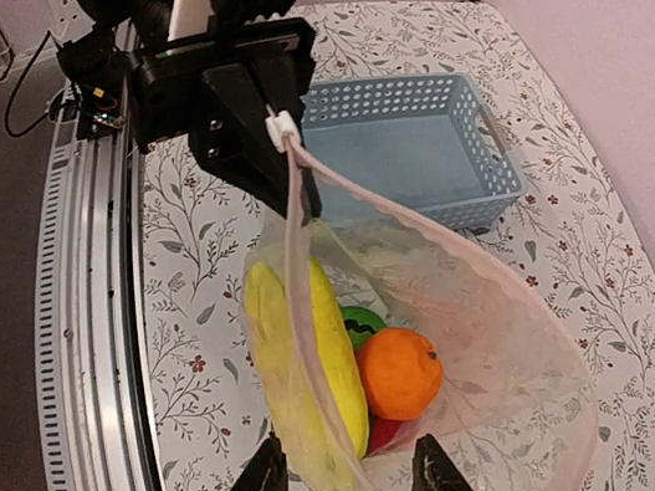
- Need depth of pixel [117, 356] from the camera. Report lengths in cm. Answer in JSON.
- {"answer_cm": 43.6}
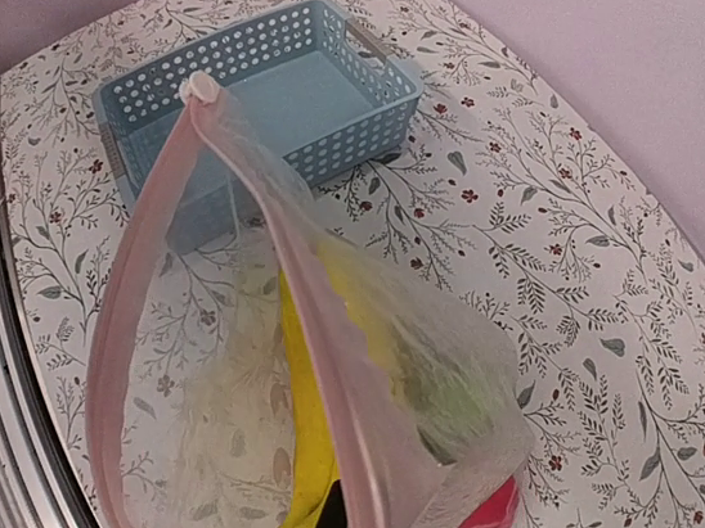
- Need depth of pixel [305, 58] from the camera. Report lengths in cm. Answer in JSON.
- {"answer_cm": 52.0}
